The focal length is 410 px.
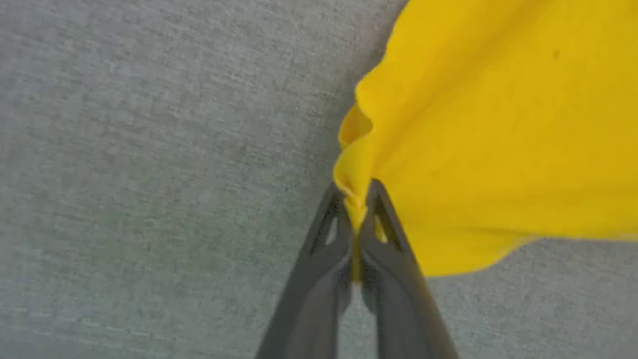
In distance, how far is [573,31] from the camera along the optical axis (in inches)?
4.90

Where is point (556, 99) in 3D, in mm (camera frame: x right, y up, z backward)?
(79, 27, -129)

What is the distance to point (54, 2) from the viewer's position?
0.101 meters

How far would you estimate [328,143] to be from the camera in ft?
0.397

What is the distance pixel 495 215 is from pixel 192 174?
0.094 m

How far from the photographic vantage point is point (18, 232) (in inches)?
4.30

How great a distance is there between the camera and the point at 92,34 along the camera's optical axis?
10.3 cm

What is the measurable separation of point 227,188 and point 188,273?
0.091 ft

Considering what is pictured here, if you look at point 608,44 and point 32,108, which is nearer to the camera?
point 32,108

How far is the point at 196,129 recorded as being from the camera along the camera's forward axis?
113 mm

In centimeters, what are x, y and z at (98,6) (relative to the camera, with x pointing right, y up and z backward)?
(-5.6, 4.4, -10.3)

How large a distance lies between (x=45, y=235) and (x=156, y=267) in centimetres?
3.0

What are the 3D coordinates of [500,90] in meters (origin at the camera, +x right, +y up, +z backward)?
(0.056, 0.028, -0.122)

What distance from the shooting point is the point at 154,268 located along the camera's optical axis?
4.66 inches

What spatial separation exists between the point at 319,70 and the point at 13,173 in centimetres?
8.5

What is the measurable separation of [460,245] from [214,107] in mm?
86

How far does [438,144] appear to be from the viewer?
0.120 m

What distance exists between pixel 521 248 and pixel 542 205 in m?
0.016

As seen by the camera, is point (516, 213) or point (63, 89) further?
point (516, 213)

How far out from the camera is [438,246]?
0.416 ft

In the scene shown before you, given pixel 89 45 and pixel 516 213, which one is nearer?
pixel 89 45
